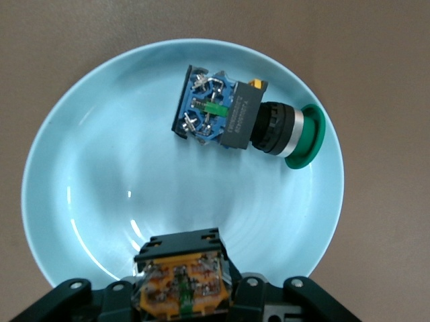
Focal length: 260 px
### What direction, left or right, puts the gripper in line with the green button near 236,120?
That's right.

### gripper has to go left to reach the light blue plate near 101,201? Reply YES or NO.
YES

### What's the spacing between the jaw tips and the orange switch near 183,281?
It measures 7.1 cm.

